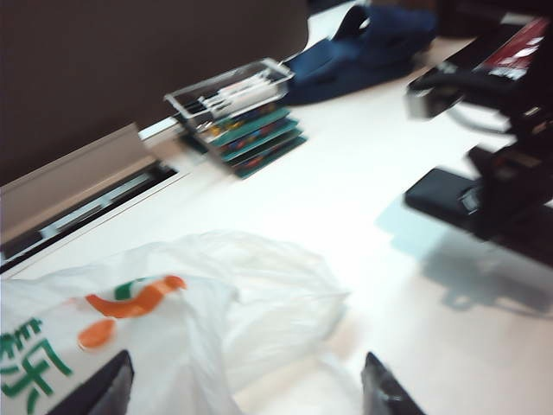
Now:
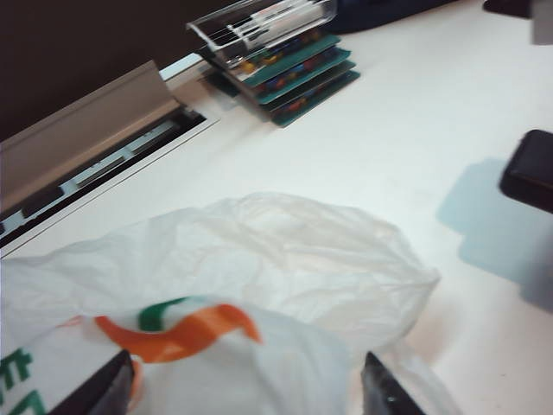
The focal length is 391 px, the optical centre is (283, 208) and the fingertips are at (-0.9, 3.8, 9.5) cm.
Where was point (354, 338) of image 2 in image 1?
[283, 336]
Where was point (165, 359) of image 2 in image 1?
[132, 315]
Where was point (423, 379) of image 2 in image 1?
[335, 368]
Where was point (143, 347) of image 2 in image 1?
[118, 310]
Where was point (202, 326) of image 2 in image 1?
[155, 290]
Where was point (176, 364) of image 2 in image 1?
[139, 318]
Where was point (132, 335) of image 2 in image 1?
[110, 304]
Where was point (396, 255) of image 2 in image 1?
[319, 276]
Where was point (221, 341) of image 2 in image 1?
[167, 298]
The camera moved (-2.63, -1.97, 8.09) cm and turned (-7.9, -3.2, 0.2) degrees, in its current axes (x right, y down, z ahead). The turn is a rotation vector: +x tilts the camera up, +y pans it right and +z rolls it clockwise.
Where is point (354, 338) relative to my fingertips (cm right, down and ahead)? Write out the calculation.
Match in image 1: (283, 336)
Lens distortion: small
Corrected for the turn = (283, 336) rotated by (7.9, 3.2, -0.2) degrees = (305, 279)
Disparity in y = 279 - 338 = -59 px
Pixels from centre = 279 - 208 = 71 px
Depth = (focal length · move down - pixels from centre · move ahead) / disparity = (391 · (-1.97) - 71 · 8.09) / (-59) = (-770.27 - 574.39) / (-59) = -1344.66 / (-59) = 22.8 cm
Right of the camera = (x - centre x) · depth / focal length = (354 - 283) · 22.8 / 391 = 4.1 cm
Down from the camera = (y - centre y) · depth / focal length = (338 - 208) · 22.8 / 391 = 7.6 cm
From the fingertips = (right, down, depth) - fingertips = (4.1, 7.6, 22.8) - (-0.9, 3.8, 9.5) = (5.0, 3.8, 13.3) cm
Between the fingers? no
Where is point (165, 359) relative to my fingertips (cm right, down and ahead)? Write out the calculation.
Match in image 1: (132, 315)
Lens distortion: small
Corrected for the turn = (132, 315) rotated by (7.9, 3.2, -0.2) degrees = (161, 258)
Disparity in y = 258 - 359 = -101 px
Pixels from centre = 258 - 208 = 50 px
Depth = (focal length · move down - pixels from centre · move ahead) / disparity = (391 · (-1.97) - 50 · 8.09) / (-101) = (-770.27 - 404.5) / (-101) = -1174.77 / (-101) = 11.6 cm
Right of the camera = (x - centre x) · depth / focal length = (165 - 283) · 11.6 / 391 = -3.5 cm
Down from the camera = (y - centre y) · depth / focal length = (359 - 208) · 11.6 / 391 = 4.5 cm
From the fingertips = (right, down, depth) - fingertips = (-3.5, 4.5, 11.6) - (-0.9, 3.8, 9.5) = (-2.6, 0.7, 2.1) cm
Between the fingers? no
